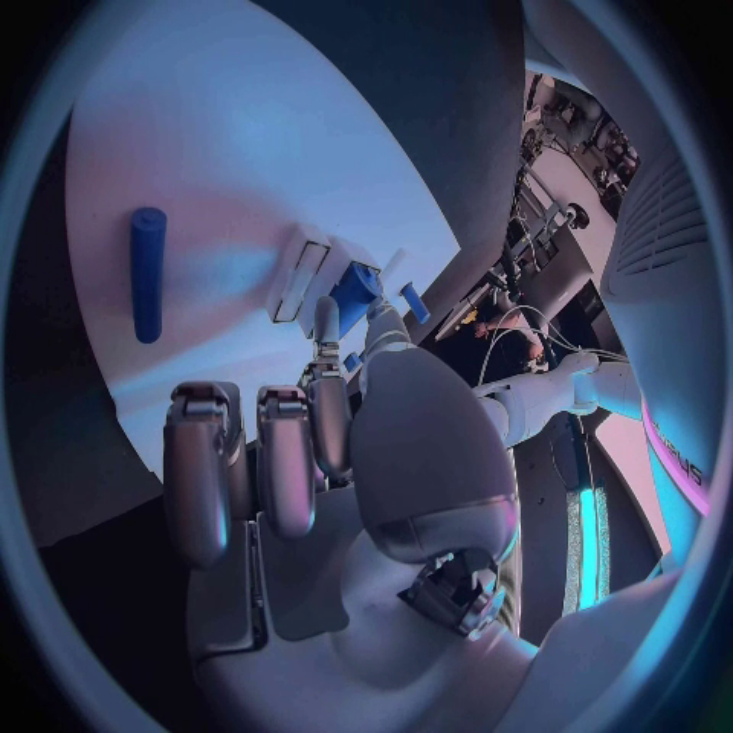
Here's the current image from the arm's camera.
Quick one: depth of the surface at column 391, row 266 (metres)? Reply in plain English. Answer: The distance from the camera to the surface at column 391, row 266 is 0.191 meters.
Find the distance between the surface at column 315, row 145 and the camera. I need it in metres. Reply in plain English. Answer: In camera coordinates, the surface at column 315, row 145 has a depth of 0.072 meters.
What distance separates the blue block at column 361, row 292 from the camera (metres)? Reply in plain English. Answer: Measured from the camera, the blue block at column 361, row 292 is 0.128 meters away.
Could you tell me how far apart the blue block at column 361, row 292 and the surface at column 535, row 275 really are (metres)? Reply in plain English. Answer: In the real scene, the blue block at column 361, row 292 and the surface at column 535, row 275 are separated by 1.576 meters, point to point.
